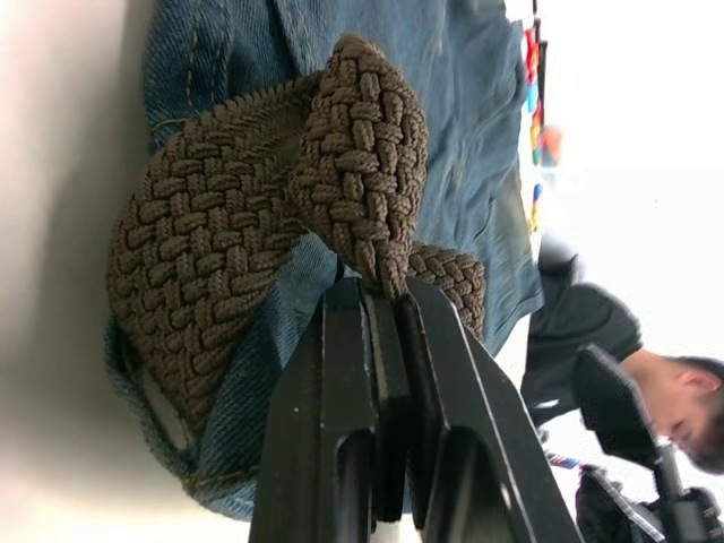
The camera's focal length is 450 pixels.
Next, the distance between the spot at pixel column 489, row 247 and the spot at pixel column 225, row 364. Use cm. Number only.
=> 31
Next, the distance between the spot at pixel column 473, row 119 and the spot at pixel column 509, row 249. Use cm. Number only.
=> 16
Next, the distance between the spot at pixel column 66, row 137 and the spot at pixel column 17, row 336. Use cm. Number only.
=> 4
